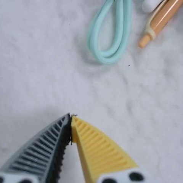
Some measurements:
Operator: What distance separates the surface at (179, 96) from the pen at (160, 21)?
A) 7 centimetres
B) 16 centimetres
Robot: A
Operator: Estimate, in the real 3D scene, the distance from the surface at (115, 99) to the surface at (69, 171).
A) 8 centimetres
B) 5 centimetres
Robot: A
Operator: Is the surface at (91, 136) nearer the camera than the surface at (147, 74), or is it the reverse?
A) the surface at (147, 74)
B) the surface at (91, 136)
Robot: B
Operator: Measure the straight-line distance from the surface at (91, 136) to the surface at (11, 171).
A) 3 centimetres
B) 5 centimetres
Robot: B
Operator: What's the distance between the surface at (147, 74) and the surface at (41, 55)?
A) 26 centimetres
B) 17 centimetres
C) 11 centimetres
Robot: C
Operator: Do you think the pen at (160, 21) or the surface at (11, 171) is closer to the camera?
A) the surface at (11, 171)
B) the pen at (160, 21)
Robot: A
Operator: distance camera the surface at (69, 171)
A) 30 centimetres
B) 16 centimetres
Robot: B
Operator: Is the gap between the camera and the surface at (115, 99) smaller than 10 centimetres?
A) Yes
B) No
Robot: B
